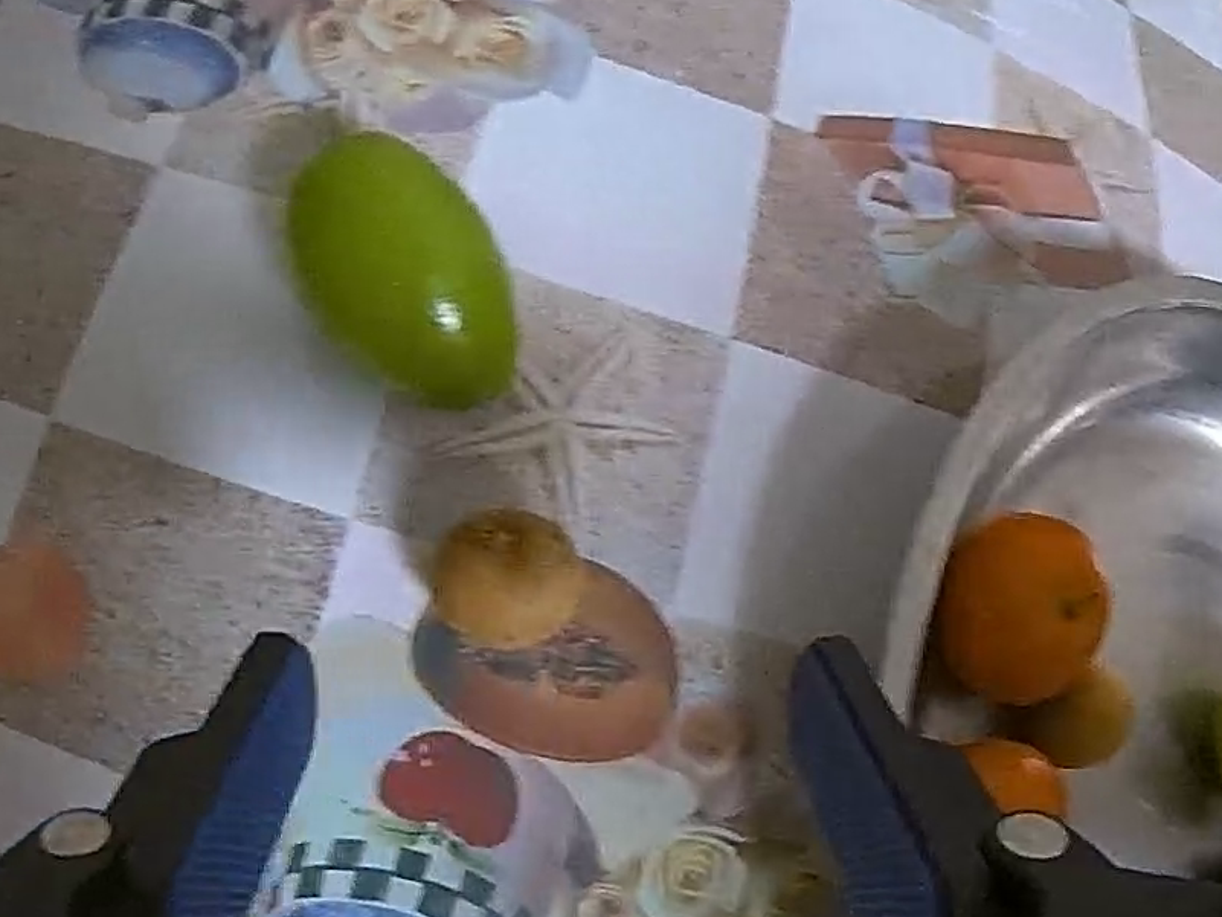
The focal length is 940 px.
If the aim is to nudge the small tan fruit seen at (505, 569) so it ends up nearer the orange seen at (1022, 611), should the gripper contact the small tan fruit seen at (505, 569) on its right or left side from the camera's perspective? -> left
Suppose a toss meant for the small tan fruit seen at (505, 569) hit the orange seen at (1022, 611) instead. Did it go wide to the left or right of the target, as seen by the camera? -> right
